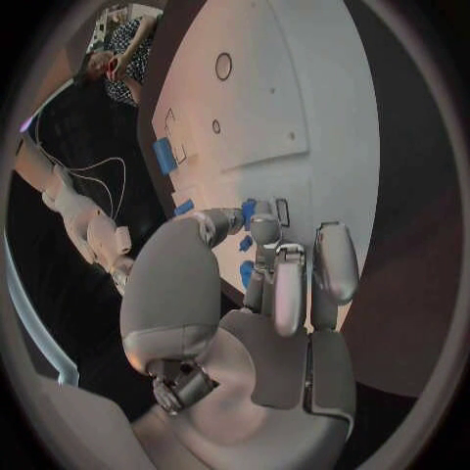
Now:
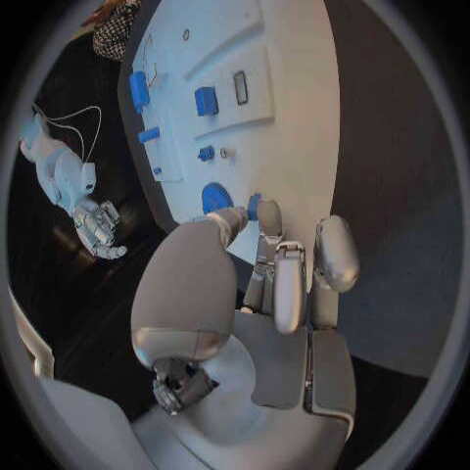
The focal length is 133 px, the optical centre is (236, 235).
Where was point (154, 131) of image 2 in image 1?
[188, 204]
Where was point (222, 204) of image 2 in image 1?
hidden
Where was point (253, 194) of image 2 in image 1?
hidden
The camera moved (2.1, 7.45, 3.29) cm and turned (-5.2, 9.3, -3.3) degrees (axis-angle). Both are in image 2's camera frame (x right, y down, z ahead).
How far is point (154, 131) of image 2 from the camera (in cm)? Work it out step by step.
In image 1: (188, 204)
Lens distortion: too large to triangulate
Depth ≈ 17.8 cm
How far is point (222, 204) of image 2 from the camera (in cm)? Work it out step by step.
In image 1: hidden, so can't triangulate
Depth ≈ 17.2 cm
